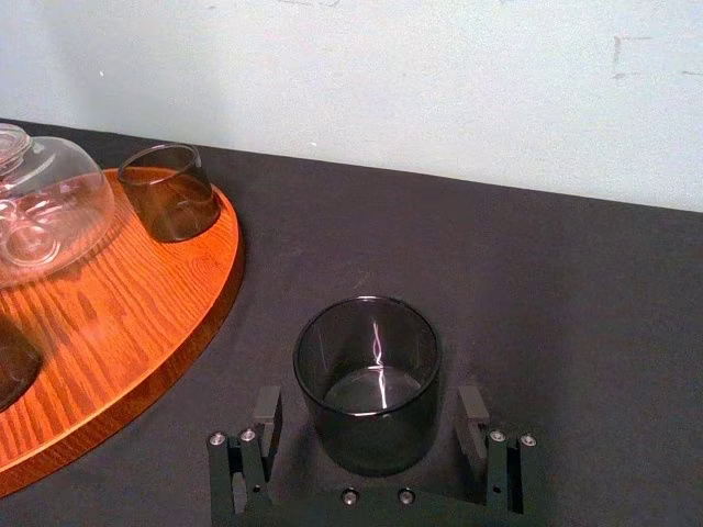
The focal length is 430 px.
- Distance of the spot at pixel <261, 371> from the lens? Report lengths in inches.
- Roughly 10.1 in from the viewpoint.
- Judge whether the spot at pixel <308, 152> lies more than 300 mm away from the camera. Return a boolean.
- True
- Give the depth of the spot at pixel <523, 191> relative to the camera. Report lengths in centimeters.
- I'd say 36.1 cm.
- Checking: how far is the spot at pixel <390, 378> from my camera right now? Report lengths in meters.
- The spot at pixel <390, 378> sits about 0.241 m away.
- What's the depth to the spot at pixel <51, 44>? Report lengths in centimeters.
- It's roughly 53.0 cm from the lens.
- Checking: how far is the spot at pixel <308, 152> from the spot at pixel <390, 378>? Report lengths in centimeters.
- About 29.4 cm apart.
